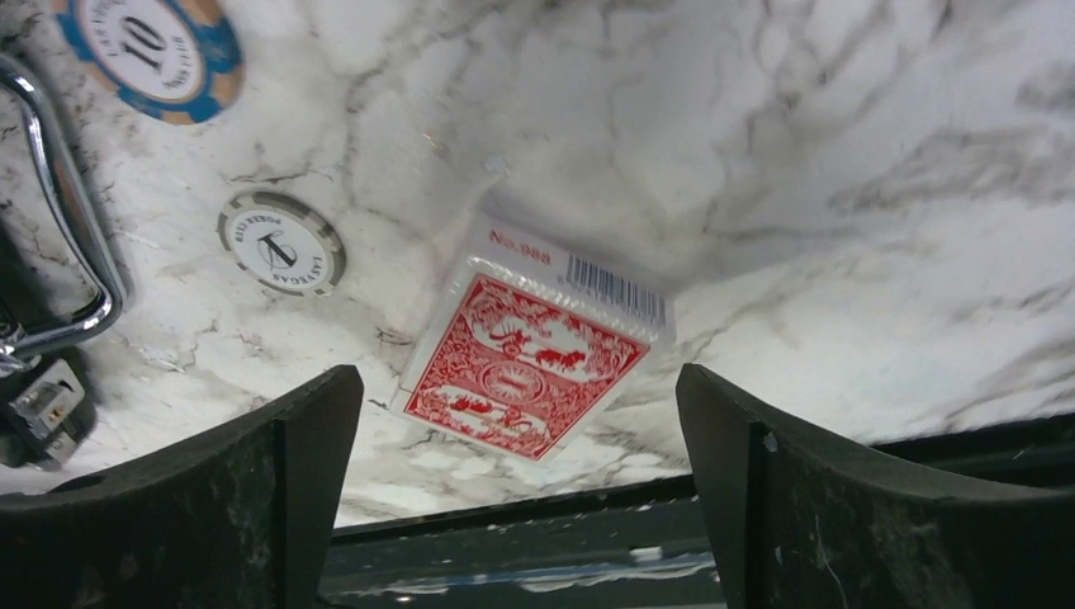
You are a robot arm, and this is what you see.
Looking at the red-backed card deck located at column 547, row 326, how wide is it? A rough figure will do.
6 centimeters.
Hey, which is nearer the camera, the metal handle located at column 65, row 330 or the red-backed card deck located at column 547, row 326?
The red-backed card deck.
